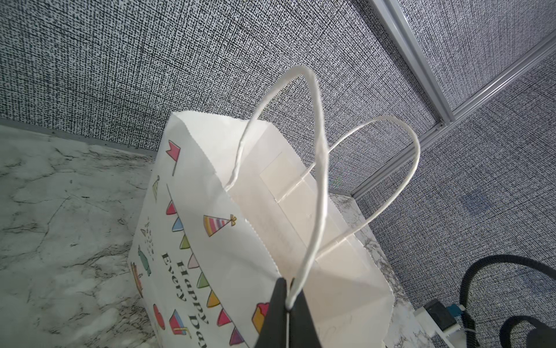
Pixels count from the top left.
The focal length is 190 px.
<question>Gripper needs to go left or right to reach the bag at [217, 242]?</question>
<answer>Left.</answer>
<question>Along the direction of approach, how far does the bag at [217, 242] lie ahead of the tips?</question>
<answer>Roughly 1.5 in.</answer>
